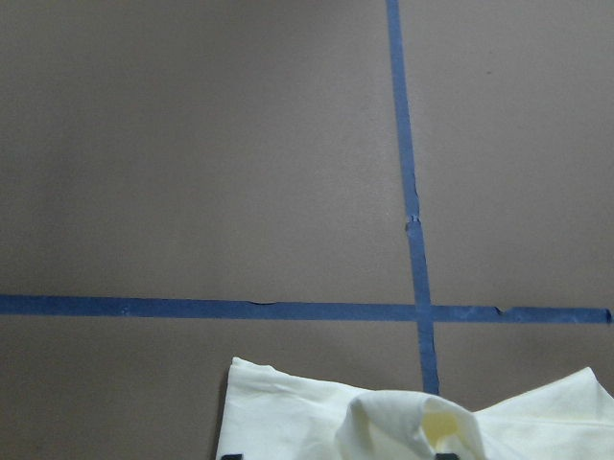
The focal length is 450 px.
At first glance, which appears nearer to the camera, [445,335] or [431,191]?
[445,335]

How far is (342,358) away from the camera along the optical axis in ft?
0.79

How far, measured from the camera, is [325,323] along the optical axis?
0.25m

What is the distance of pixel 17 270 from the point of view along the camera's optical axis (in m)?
0.23

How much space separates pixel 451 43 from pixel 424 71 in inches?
1.55

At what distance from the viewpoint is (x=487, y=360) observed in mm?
254

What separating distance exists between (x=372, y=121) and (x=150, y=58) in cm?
15.3

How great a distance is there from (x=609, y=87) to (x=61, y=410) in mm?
437

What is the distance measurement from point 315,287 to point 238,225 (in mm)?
57

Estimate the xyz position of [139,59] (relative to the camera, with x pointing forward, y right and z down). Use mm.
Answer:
(291, -109, -113)

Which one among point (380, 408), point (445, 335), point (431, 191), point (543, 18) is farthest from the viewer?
point (543, 18)

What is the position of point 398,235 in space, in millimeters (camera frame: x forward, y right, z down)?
(274, 56, 2)

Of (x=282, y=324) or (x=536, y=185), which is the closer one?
(x=282, y=324)

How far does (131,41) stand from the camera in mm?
295

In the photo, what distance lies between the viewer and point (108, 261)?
242mm

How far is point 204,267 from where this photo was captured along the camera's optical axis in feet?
0.81

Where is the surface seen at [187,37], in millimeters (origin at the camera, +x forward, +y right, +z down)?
(303, -81, -132)

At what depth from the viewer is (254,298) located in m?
0.25

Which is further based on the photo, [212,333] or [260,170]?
[260,170]

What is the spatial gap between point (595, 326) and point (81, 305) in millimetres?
299

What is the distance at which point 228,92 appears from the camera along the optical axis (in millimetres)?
292

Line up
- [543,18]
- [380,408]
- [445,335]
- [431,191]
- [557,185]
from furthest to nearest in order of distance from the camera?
[543,18] > [557,185] > [431,191] > [445,335] > [380,408]

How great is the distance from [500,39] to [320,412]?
31.2 centimetres
